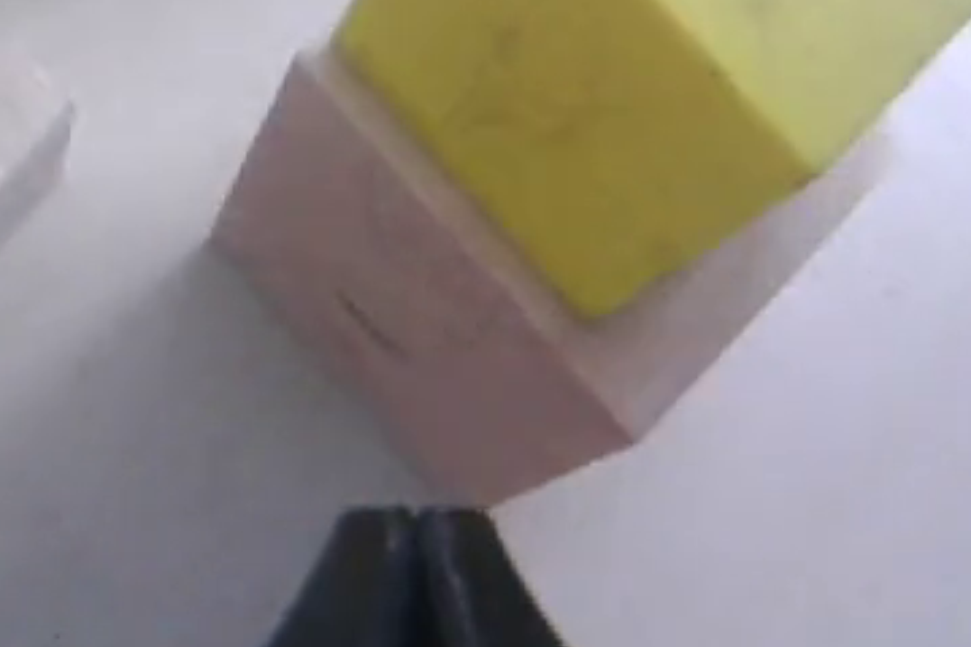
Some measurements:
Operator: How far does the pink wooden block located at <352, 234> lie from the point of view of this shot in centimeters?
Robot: ~22.5 centimeters
